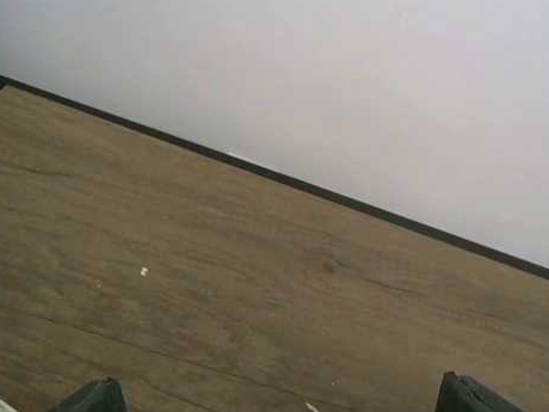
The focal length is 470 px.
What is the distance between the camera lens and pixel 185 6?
1.439ft

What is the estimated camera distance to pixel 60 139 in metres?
0.475

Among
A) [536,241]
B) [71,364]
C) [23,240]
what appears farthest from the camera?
[536,241]

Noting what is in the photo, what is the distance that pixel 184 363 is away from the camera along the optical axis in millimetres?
358

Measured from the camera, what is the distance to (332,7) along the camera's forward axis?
1.363 feet

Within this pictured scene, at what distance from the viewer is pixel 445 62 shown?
1.414 feet

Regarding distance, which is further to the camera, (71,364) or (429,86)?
(429,86)

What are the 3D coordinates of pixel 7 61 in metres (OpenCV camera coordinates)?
(-0.290, -0.156, 0.517)

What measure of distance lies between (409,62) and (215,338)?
0.302 m

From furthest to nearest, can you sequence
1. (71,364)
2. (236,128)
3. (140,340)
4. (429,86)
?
(236,128) > (429,86) > (140,340) > (71,364)

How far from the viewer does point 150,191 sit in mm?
464

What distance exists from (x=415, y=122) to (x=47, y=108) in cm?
38.3

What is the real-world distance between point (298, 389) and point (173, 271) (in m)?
0.147

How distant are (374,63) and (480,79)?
0.099m

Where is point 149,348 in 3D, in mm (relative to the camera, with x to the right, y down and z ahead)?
(-97, 111, 358)

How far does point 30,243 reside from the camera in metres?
0.389

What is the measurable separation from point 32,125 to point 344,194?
0.345 metres

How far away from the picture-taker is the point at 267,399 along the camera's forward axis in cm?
35.7

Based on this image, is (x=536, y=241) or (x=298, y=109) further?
(x=536, y=241)

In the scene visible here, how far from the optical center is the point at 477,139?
0.479m

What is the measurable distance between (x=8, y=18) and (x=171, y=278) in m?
0.317

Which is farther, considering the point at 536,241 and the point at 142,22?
the point at 536,241

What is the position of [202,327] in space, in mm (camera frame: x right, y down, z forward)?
(-60, 101, 383)
